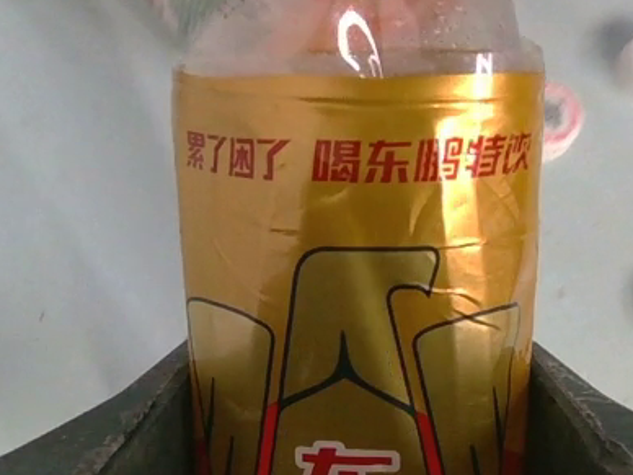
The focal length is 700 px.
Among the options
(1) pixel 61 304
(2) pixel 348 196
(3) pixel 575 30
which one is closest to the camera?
(2) pixel 348 196

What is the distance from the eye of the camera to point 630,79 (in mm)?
283

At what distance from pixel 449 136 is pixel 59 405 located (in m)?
0.192

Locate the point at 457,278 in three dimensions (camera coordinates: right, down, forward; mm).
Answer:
(20, 6, 99)

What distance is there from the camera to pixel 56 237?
25.7cm

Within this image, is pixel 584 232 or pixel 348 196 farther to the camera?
pixel 584 232

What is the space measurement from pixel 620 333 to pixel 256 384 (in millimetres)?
198

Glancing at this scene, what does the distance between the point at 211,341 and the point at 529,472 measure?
0.061 meters

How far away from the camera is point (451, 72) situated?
0.094 meters

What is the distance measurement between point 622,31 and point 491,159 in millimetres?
240

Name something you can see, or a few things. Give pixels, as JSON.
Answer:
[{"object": "clear plastic gold-labelled bottle", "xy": [361, 288]}]

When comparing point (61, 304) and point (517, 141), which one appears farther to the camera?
point (61, 304)

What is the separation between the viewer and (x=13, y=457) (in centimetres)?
9.1

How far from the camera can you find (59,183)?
0.863 ft

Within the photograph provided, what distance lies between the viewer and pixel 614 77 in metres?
0.290

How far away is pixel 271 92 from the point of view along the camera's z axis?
0.096 meters

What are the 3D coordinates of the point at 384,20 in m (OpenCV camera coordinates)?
(0.010, -0.030, 0.099)

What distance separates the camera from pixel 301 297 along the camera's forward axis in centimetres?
10.0
